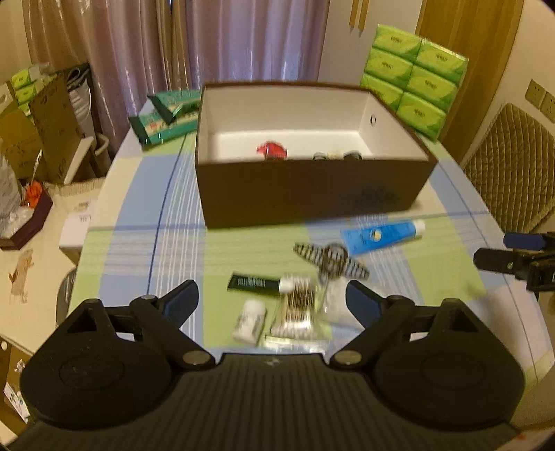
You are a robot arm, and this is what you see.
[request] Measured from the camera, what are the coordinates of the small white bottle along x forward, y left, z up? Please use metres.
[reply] (0.258, 0.024, -0.105)
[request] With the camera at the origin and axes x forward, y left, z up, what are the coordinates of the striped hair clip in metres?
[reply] (0.305, -0.068, -0.045)
